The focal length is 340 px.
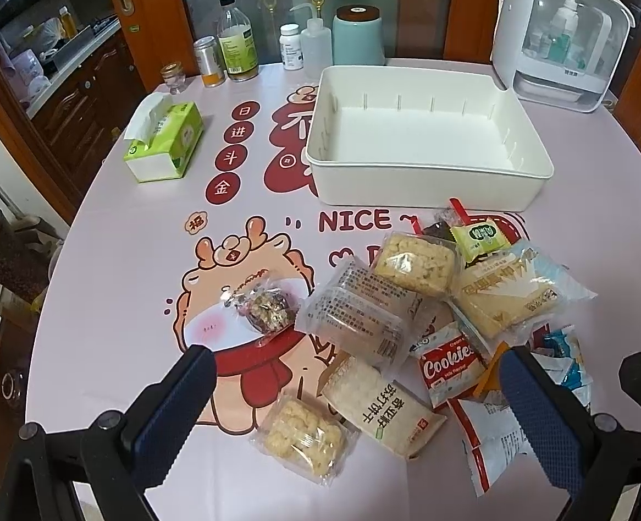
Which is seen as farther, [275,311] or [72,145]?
[72,145]

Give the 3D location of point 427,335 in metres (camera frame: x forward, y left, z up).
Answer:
(0.345, -0.114, -0.081)

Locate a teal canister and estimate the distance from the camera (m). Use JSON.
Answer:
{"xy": [356, 34], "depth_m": 0.547}

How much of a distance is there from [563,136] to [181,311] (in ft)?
2.350

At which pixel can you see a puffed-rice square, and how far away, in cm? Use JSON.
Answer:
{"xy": [300, 433], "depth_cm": 28.1}

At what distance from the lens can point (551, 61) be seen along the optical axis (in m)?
0.455

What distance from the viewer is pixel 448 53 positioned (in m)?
0.660

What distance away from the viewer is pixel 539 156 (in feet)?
1.220

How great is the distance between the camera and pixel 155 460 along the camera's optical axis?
0.226 ft

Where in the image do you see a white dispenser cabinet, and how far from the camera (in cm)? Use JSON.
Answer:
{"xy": [559, 38], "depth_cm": 42.3}

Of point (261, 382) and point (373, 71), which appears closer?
point (261, 382)

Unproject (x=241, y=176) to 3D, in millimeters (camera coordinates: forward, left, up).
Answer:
(495, 121, 126)

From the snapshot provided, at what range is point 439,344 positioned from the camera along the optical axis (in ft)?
1.057

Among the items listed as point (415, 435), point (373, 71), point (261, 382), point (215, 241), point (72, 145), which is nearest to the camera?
point (415, 435)

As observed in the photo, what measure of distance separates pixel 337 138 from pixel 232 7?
0.372 metres

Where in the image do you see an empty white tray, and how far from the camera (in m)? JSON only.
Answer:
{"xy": [429, 178], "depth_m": 0.374}

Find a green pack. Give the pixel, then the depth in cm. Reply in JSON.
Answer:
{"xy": [478, 238], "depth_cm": 37.4}

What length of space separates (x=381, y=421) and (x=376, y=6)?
787mm

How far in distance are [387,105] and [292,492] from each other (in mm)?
584

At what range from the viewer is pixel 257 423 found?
31.6 centimetres

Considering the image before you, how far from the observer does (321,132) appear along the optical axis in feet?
1.506

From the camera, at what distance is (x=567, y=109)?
54.3cm

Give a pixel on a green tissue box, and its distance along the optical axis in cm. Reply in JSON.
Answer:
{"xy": [163, 143], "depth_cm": 46.3}
